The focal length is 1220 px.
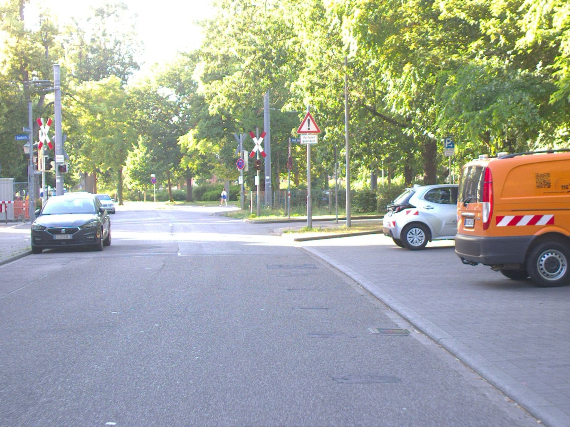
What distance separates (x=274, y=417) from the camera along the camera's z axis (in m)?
8.33

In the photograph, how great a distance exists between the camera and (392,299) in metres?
17.0

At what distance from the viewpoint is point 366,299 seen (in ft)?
56.9

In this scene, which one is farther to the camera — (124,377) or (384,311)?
(384,311)

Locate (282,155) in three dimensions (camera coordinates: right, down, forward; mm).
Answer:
(-157, -3406, 71726)

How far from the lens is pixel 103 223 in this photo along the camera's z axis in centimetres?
3100

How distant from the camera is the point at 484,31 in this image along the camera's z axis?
1148 inches

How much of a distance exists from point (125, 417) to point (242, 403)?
0.99 m

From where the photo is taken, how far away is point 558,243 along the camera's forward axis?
17422 mm

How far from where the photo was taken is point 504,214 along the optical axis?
1735 cm

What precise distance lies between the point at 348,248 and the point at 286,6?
60.0 ft

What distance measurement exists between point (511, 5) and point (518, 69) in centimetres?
143

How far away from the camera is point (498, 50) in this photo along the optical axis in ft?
92.3

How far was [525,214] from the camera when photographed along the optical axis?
17.4 metres

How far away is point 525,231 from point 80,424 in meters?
10.5

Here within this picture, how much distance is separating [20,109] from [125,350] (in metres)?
70.4

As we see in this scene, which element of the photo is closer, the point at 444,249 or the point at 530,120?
the point at 530,120

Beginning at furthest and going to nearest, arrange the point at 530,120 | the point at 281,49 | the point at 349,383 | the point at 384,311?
1. the point at 281,49
2. the point at 530,120
3. the point at 384,311
4. the point at 349,383

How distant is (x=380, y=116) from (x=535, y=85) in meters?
30.1

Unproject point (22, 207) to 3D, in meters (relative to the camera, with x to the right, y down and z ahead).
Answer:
(-13.16, -0.31, 61.33)

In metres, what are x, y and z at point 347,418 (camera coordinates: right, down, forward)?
(0.42, 1.39, 8.31)

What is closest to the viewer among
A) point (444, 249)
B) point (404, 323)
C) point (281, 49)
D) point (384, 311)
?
point (404, 323)

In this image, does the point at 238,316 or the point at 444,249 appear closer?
the point at 238,316
